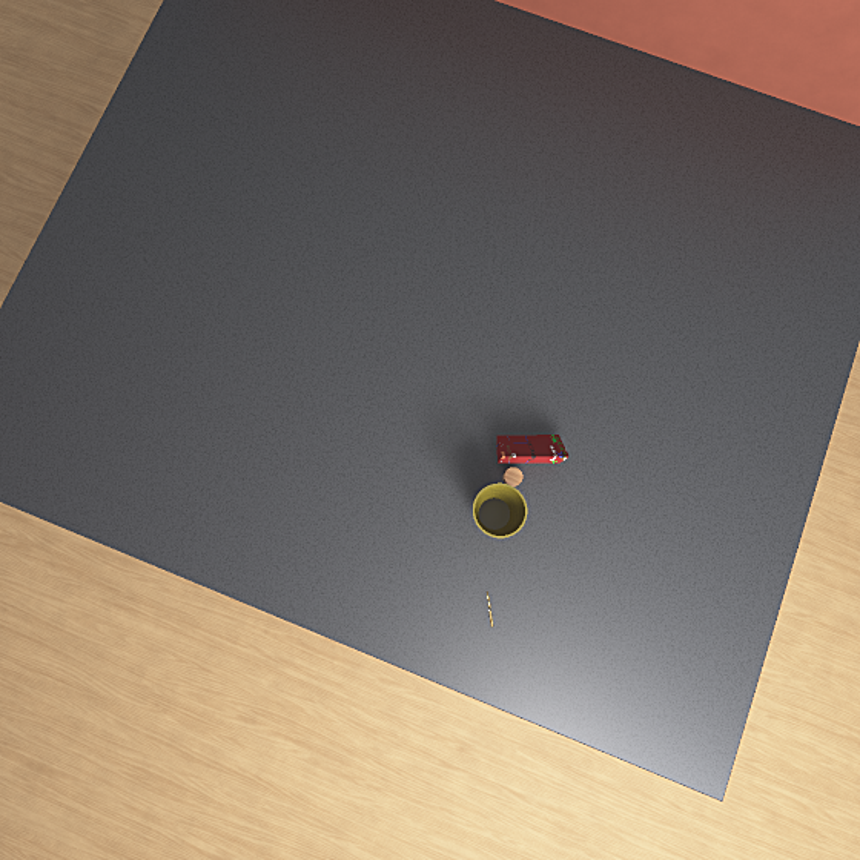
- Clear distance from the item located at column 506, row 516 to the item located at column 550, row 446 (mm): 45
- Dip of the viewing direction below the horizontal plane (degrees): 80
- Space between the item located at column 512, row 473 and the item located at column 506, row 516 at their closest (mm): 19
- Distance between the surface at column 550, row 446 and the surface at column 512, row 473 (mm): 75
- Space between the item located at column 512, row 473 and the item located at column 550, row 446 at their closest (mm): 10
